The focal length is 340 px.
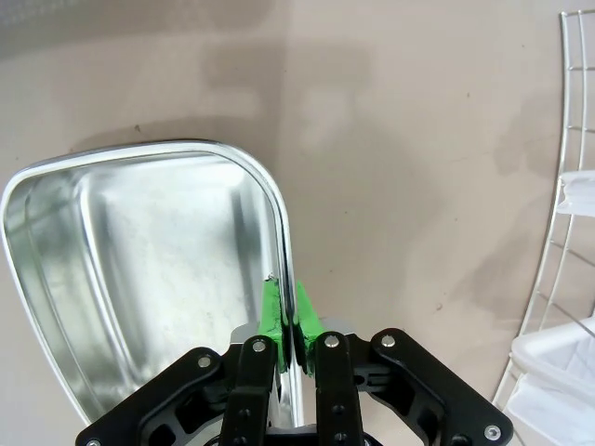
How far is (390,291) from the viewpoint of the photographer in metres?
0.174

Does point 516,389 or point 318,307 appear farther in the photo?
point 318,307

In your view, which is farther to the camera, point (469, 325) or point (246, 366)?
point (469, 325)

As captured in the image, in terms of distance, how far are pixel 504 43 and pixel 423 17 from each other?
0.048 meters

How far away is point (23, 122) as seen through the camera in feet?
0.499

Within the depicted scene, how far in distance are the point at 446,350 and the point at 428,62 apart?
0.164 meters

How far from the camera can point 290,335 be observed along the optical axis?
12.9 centimetres

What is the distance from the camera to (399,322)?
0.180 meters

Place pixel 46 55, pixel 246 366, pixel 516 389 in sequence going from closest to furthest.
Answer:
pixel 246 366, pixel 516 389, pixel 46 55

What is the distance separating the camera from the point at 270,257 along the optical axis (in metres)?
0.168

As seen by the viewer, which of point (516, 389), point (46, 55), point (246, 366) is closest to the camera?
point (246, 366)

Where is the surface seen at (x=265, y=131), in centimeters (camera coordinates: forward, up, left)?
(15.3, 4.5, 1.7)

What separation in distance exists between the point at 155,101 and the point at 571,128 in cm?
23.3

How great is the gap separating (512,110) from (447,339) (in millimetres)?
137

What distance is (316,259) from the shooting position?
170 mm

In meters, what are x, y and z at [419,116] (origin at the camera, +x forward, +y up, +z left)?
(0.151, 0.054, -0.057)

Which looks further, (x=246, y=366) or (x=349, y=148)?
(x=349, y=148)

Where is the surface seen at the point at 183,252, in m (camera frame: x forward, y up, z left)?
(0.167, -0.013, 0.061)

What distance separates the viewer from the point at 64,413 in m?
0.213

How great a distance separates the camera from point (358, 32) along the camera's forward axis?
140 millimetres

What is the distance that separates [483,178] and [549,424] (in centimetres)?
12.3

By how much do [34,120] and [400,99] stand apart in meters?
0.209

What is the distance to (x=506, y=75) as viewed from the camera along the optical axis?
0.143 m
